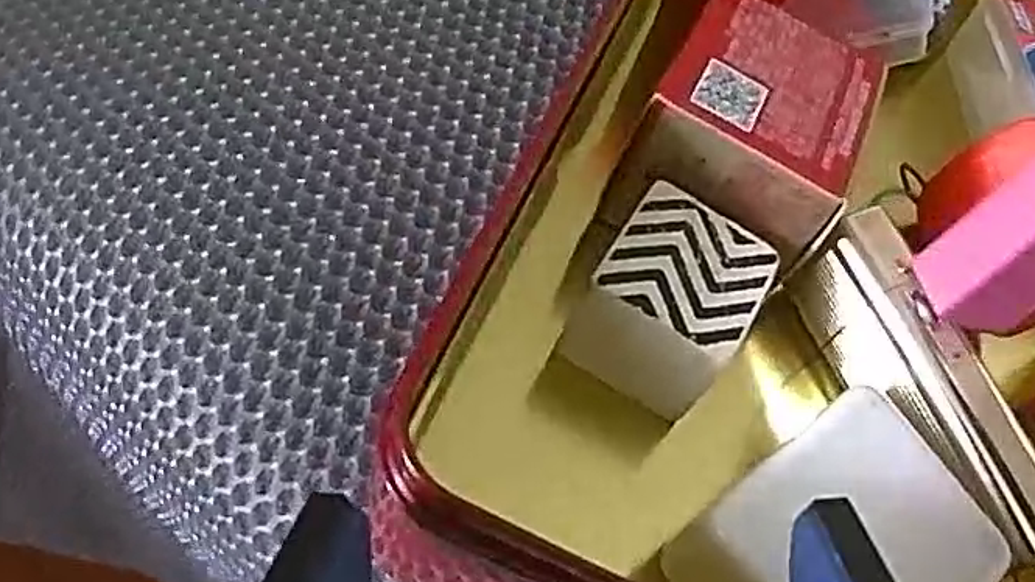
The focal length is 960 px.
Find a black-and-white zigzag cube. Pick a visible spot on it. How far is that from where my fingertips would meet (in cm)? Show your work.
Where the fingertips would meet: at (577, 506), depth ~ 13.1 cm
Black-and-white zigzag cube: at (684, 282), depth ~ 17.1 cm
Forward = object depth - fingertip depth = 17.1 - 13.1 = 4.0 cm
Right of the fingertips ~ 1.9 cm
Down from the fingertips ~ -3.0 cm
Distance = sqrt(forward**2 + right**2 + down**2) = sqrt(4.0**2 + 1.9**2 + (-3.0)**2) = 5.3 cm
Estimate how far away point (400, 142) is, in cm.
22.0
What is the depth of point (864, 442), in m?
0.165
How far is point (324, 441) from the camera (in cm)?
18.0
